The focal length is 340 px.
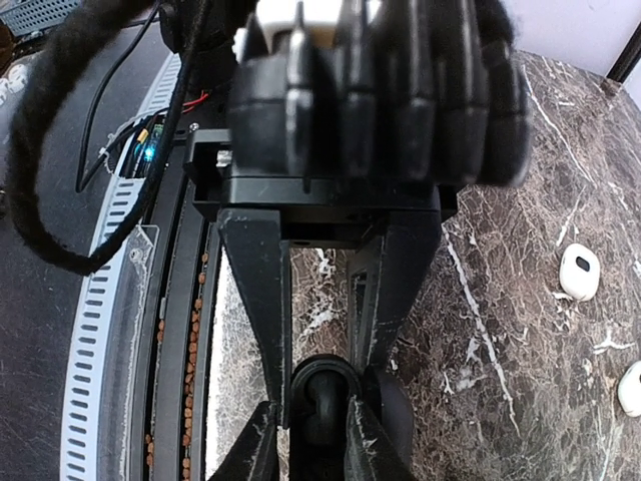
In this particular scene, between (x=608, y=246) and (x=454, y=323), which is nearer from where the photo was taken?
(x=454, y=323)

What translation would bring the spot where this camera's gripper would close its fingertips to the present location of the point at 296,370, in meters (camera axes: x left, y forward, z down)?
(0.005, 0.014, -0.010)

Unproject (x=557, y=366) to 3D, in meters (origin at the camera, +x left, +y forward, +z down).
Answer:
(-0.214, 0.232, 0.108)

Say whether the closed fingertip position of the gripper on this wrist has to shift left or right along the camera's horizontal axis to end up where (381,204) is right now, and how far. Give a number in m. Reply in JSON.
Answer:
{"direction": "right", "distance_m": 0.021}

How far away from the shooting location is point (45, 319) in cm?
24.0

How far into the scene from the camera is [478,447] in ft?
0.680

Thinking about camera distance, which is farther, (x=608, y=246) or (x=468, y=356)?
(x=608, y=246)

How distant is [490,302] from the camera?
25.9 cm

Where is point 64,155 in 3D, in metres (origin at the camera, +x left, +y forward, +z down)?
(0.287, 0.321, -0.100)

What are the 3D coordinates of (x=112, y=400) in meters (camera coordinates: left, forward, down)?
(0.154, 0.216, 0.123)

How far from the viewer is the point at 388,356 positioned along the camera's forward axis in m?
0.107

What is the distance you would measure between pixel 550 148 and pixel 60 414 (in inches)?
22.78

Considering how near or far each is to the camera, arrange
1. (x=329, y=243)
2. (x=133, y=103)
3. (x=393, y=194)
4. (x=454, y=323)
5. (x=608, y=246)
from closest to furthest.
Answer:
(x=393, y=194)
(x=329, y=243)
(x=454, y=323)
(x=608, y=246)
(x=133, y=103)

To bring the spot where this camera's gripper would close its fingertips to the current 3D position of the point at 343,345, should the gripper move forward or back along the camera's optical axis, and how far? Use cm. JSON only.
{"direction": "forward", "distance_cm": 15.1}

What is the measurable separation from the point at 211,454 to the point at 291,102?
0.253 m

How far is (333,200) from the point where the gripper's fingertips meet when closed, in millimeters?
65

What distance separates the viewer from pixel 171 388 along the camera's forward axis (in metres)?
0.227

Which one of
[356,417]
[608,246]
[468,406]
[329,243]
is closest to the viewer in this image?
[356,417]

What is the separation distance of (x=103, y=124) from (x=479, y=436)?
0.491m

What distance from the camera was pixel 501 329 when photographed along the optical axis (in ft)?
0.816

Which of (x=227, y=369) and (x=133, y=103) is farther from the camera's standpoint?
(x=133, y=103)

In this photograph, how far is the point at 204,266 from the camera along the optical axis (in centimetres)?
27.6

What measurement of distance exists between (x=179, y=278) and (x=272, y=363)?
18.6cm

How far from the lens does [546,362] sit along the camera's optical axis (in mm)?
234

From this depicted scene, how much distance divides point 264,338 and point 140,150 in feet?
0.988

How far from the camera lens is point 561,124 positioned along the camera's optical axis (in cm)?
36.5

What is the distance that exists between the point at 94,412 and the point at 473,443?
293 millimetres
